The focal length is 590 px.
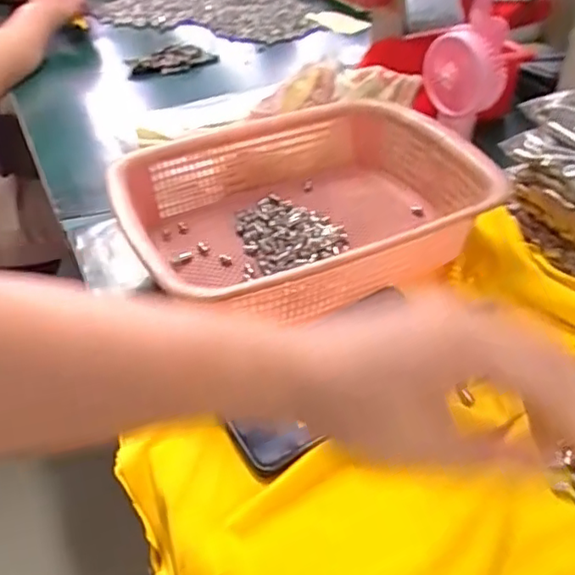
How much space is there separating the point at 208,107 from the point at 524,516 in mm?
589

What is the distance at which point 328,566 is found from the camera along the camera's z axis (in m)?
0.32

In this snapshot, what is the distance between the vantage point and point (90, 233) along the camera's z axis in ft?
1.79

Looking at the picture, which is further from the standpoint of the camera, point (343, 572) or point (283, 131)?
point (283, 131)

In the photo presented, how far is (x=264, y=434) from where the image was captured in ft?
1.23

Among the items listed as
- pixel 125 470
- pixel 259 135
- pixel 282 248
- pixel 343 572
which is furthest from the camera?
pixel 259 135

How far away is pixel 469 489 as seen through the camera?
347mm

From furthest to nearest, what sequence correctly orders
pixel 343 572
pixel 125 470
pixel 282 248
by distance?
pixel 282 248
pixel 125 470
pixel 343 572

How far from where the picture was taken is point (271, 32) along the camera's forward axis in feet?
3.19

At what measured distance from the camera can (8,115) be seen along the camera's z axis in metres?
0.93

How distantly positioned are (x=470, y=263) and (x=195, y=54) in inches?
22.90

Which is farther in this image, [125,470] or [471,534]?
[125,470]

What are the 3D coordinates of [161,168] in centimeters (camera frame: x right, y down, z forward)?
(-11.2, -10.6, 52.8)

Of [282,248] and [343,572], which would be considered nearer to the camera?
[343,572]

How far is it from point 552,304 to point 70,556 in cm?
64.3

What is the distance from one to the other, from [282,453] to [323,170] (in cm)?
31.9

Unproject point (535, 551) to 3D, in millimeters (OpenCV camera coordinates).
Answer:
(137, 146, 329)

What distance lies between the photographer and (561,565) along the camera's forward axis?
12.76 inches

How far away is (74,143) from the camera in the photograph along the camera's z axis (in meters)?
0.71

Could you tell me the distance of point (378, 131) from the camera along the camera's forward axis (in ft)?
1.98

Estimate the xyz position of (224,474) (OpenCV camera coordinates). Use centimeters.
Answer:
(-3.8, 11.3, 35.8)

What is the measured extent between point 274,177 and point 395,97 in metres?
0.15

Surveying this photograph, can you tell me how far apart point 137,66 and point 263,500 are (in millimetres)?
706
